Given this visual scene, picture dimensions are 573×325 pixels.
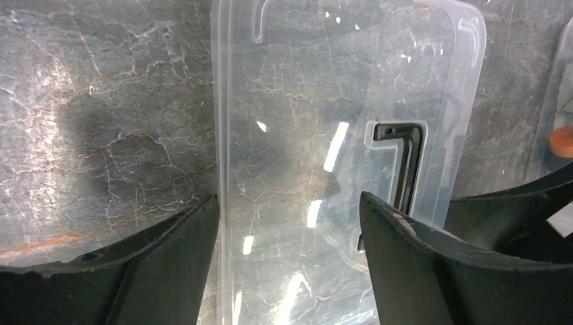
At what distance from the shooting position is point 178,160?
138mm

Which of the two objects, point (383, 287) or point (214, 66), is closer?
point (383, 287)

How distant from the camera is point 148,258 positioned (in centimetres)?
7.6

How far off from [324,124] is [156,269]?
0.119m

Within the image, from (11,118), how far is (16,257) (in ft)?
0.186

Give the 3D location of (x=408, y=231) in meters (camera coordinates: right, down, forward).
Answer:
(0.038, 0.022, 0.094)

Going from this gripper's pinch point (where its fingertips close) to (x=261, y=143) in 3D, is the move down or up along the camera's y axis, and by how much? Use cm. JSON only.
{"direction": "up", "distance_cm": 2.9}

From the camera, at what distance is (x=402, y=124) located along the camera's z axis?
0.201m

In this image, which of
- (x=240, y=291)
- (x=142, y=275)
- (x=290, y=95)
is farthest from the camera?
(x=240, y=291)

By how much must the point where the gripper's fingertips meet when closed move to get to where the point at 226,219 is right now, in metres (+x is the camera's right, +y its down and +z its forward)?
(-0.033, 0.011, 0.009)

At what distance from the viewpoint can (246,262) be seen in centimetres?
17.3

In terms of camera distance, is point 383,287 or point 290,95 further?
point 290,95

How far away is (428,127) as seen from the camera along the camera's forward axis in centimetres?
21.6

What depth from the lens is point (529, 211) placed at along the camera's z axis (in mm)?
216

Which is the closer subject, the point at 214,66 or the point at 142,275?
the point at 142,275

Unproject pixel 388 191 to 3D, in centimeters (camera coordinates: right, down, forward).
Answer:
(7.1, 2.0, 21.3)

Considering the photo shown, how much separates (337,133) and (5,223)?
0.523 feet

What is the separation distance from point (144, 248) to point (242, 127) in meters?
0.081

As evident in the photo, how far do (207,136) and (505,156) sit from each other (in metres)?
0.288

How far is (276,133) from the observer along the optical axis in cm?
15.8

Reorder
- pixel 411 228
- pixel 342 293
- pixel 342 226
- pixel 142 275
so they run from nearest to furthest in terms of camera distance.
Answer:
1. pixel 142 275
2. pixel 411 228
3. pixel 342 226
4. pixel 342 293

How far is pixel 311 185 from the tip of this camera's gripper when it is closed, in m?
0.034

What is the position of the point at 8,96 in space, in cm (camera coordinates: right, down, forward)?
(-10.1, -2.4, 10.3)

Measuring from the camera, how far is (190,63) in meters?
0.128

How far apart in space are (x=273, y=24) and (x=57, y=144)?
4.19 inches

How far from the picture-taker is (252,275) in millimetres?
177

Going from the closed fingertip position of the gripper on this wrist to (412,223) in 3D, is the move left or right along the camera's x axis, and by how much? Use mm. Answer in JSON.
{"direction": "right", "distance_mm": 44}
